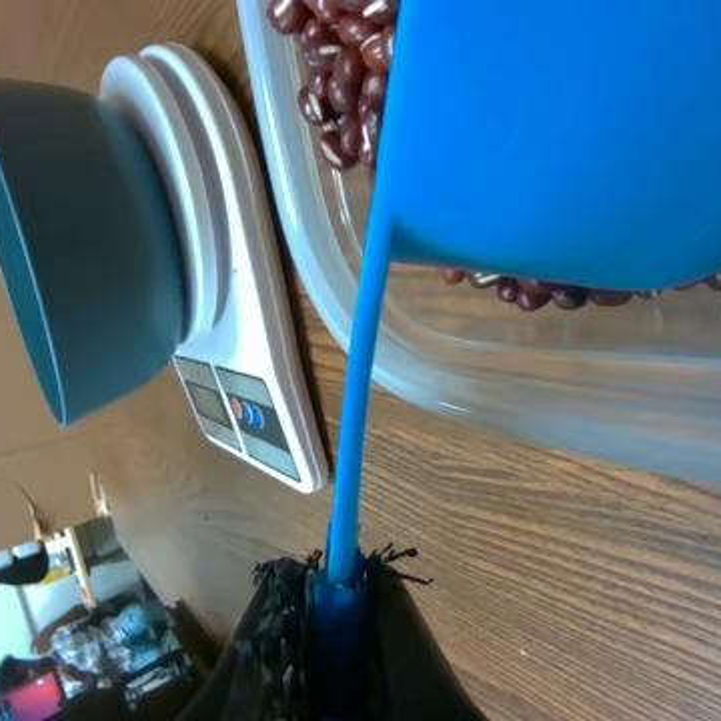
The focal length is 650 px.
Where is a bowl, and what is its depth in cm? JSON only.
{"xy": [71, 189], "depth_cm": 24.9}
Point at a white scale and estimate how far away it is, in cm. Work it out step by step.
Pixel: (241, 371)
Endpoints: (157, 47), (277, 477)
Size in the image = √((277 − 157)² + (477 − 47)²) = 446 px
Real size ≈ 21.3 cm
Distance = focal length × real size / size in the image = 650 × 21.3 / 446 = 31.0 cm
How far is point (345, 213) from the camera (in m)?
0.12
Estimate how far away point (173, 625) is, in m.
0.71
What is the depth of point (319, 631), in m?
0.07
